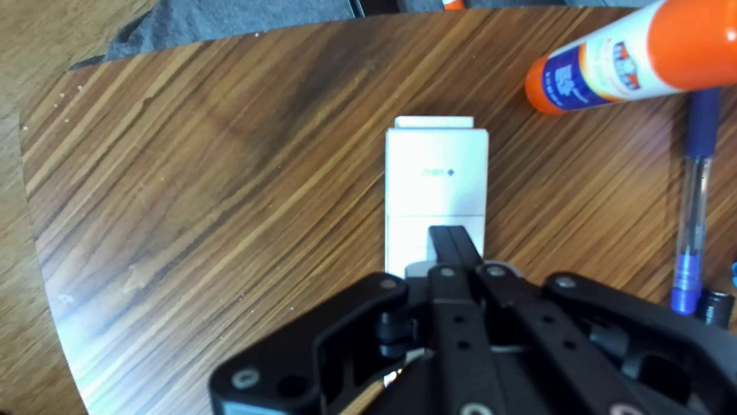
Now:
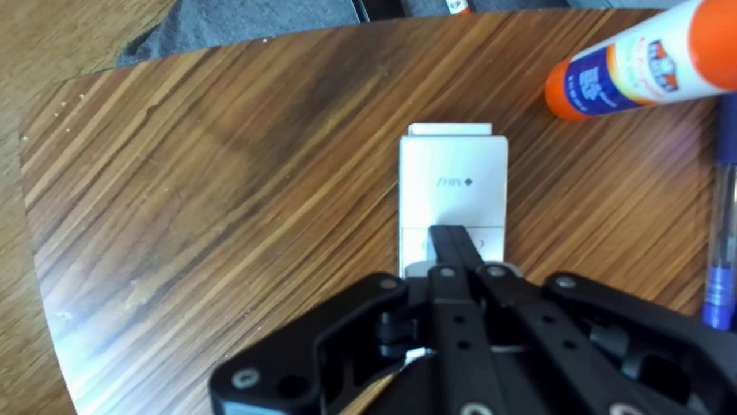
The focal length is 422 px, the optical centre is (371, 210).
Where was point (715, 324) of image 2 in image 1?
[682, 307]
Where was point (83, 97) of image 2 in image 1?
[81, 88]
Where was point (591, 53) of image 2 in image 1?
[565, 52]
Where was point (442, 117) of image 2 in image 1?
[427, 109]
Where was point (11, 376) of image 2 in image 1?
[6, 363]
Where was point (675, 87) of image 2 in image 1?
[637, 86]
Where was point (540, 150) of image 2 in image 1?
[521, 142]
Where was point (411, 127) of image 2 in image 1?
[397, 119]
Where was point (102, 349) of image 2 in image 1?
[102, 330]
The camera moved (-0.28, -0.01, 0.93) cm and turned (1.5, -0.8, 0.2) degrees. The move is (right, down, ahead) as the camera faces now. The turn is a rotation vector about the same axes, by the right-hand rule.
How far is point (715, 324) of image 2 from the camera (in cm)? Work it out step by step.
In image 1: (682, 307)
Lens distortion: small
Corrected for the turn = (682, 307) rotated by (-1.5, 0.8, -0.2) degrees = (694, 319)
Parallax in x = 694 - 715 = -21 px
Pixels from centre = 694 - 371 = 323 px
Depth = (focal length * move right - pixels from centre * move ahead) / parallax = (422 * (-0.28) - 323 * 0.93) / (-21) = (-118.16 - 300.39) / (-21) = -418.55 / (-21) = 19.9 cm
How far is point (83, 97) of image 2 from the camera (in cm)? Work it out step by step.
In image 1: (81, 88)
Lens distortion: small
Corrected for the turn = (81, 88) rotated by (-1.5, 0.8, -0.2) degrees = (91, 102)
Parallax in x = 91 - 83 = 8 px, too small to triangulate
Depth by eye ≈ 17.4 cm
